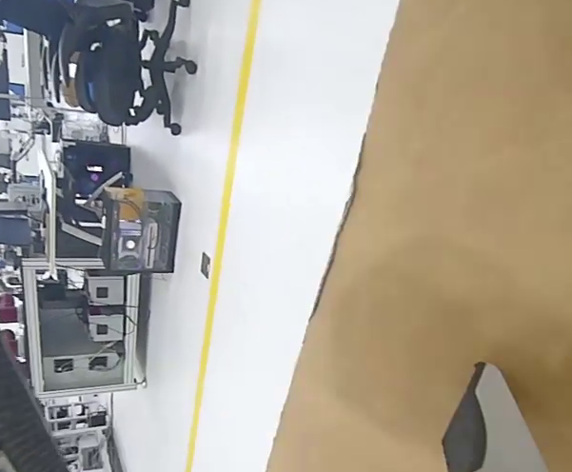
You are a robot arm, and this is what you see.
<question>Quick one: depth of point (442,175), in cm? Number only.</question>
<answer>13.6</answer>
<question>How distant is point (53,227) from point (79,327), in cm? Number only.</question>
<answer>107.6</answer>
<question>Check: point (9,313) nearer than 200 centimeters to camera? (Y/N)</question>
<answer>N</answer>
